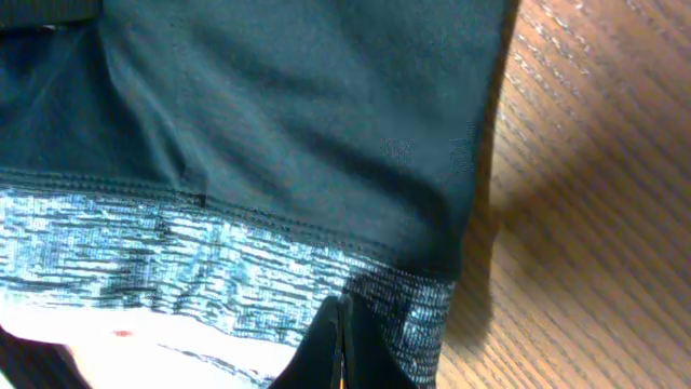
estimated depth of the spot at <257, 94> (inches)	3.8
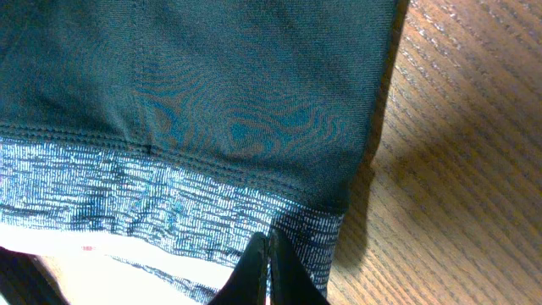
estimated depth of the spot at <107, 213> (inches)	4.5
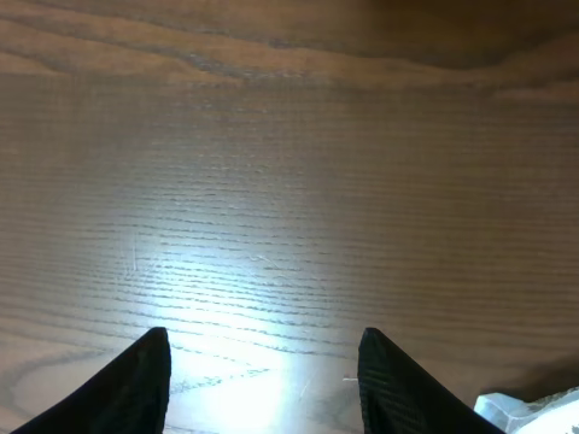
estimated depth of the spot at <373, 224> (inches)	9.3
